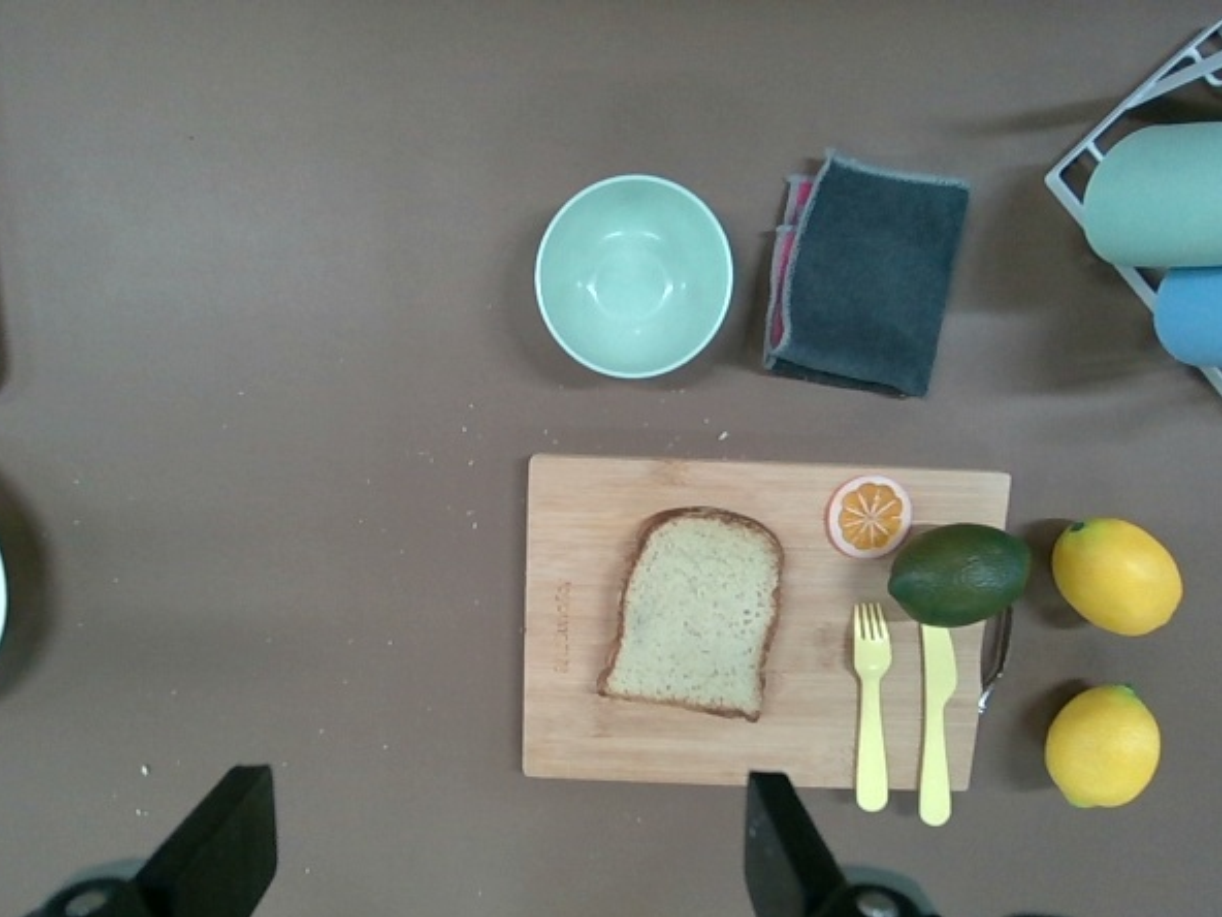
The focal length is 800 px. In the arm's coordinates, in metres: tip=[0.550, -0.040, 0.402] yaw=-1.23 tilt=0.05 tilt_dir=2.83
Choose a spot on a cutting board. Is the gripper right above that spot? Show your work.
Cutting board: at (591, 504)
Where the gripper would land: (566, 497)
Offset right in the picture ≈ 0.016 m
Offset up in the picture ≈ -0.005 m
Picture right, in the arm's axes = (cos(yaw), sin(yaw)) = (cos(-1.23), sin(-1.23)) = (0.334, -0.942)
Picture up, in the arm's axes = (-sin(yaw), cos(yaw)) = (0.942, 0.334)
Move = offset right * picture right + offset up * picture up = 0.016 * (0.334, -0.942) + (-0.005) * (0.942, 0.334) = (0.001, -0.017) m
New position = tip + move = (0.550, -0.040) + (0.001, -0.017) = (0.551, -0.057) m
Distance to move = sqrt(0.001^2 + (-0.017)^2) = 0.017 m
Lined up (within 0.02 m)? 0.017 < 0.02, so yes
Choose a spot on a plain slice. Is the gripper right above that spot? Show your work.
Plain slice: at (700, 599)
Where the gripper would land: (566, 497)
Offset right in the picture ≈ 0.090 m
Offset up in the picture ≈ -0.069 m
Picture right, in the arm's axes = (cos(yaw), sin(yaw)) = (cos(-1.23), sin(-1.23)) = (0.334, -0.942)
Picture up, in the arm's axes = (-sin(yaw), cos(yaw)) = (0.942, 0.334)
Move = offset right * picture right + offset up * picture up = 0.090 * (0.334, -0.942) + (-0.069) * (0.942, 0.334) = (-0.035, -0.108) m
New position = tip + move = (0.550, -0.040) + (-0.035, -0.108) = (0.515, -0.148) m
Distance to move = sqrt((-0.035)^2 + (-0.108)^2) = 0.114 m
Lined up (within 0.02 m)? 0.114 >= 0.02, so no
